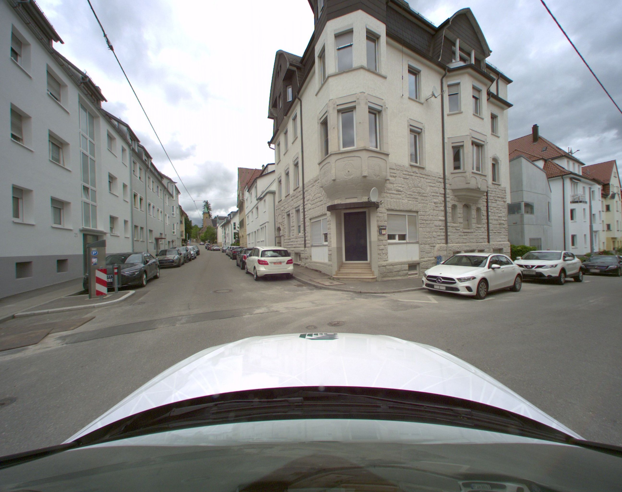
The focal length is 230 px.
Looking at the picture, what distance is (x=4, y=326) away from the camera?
5137 millimetres

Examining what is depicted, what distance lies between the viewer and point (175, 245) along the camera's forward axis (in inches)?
1575

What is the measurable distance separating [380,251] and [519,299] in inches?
194

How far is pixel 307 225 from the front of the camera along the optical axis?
1412 centimetres

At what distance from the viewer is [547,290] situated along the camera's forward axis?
9.02m

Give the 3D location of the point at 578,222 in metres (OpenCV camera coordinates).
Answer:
(31.89, -2.65, 28.24)

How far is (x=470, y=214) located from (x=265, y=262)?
41.8 ft

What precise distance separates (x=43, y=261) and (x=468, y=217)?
21.0 metres

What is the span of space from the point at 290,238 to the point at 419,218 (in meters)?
9.13

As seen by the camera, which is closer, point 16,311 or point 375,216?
point 16,311

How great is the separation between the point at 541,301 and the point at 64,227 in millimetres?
19272

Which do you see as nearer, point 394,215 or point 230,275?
point 394,215

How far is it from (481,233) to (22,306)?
67.1 ft

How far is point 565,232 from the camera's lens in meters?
28.3

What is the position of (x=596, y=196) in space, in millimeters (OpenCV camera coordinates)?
(39275, -6593, 32543)

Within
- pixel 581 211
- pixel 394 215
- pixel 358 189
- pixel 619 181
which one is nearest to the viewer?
pixel 358 189

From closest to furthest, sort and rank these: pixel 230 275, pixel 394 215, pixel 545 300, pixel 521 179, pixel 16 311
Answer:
pixel 16 311
pixel 545 300
pixel 394 215
pixel 230 275
pixel 521 179

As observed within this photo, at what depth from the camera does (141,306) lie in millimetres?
6412

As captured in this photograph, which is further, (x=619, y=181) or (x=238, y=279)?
(x=619, y=181)

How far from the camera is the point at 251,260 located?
11.7 m

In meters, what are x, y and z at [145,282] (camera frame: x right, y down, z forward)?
(-7.11, 1.57, 9.73)

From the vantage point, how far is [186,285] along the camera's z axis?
367 inches

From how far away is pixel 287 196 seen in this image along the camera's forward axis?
58.3ft
